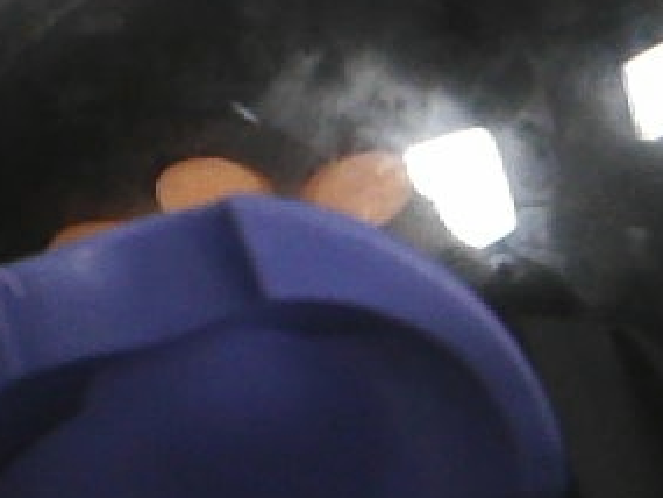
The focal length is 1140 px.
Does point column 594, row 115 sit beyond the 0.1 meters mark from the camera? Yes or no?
Yes
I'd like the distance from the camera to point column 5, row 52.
The estimated depth of point column 5, row 52 from the camera is 0.155 meters.
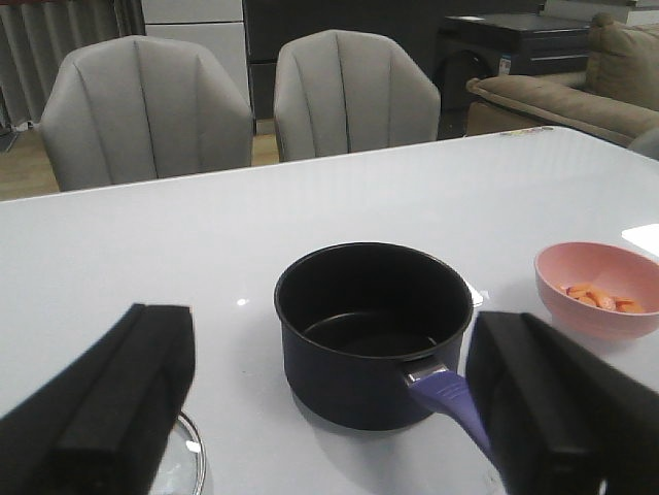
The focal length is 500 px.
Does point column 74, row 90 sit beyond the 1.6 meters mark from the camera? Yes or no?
No
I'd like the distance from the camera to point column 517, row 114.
The estimated depth of point column 517, row 114 from the camera is 1.765 meters.
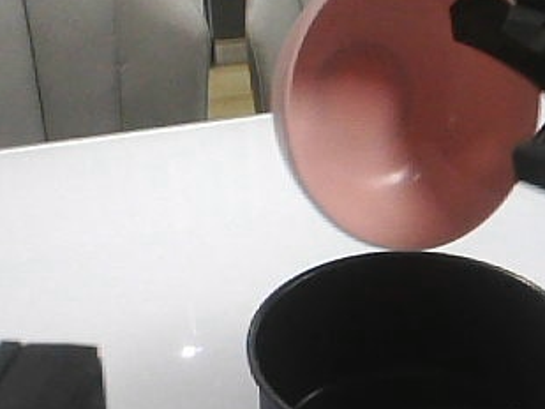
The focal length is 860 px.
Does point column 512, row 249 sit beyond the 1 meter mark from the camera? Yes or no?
No
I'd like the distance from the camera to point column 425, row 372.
The estimated depth of point column 425, row 372 from the camera is 0.522 meters.
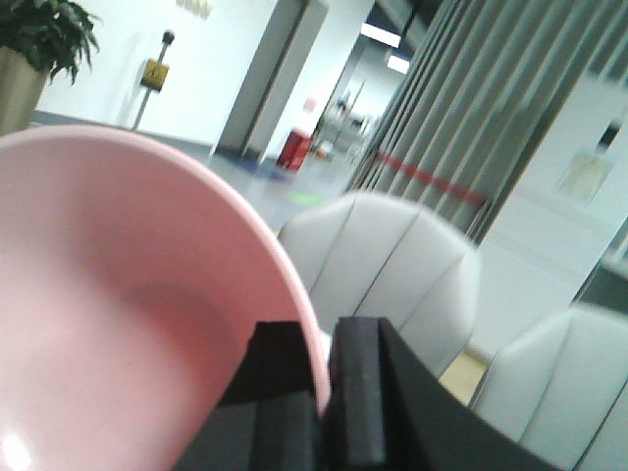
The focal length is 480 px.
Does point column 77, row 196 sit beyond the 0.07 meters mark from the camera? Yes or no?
Yes
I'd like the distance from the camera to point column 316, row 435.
The estimated depth of point column 316, row 435 from the camera is 0.083 meters.
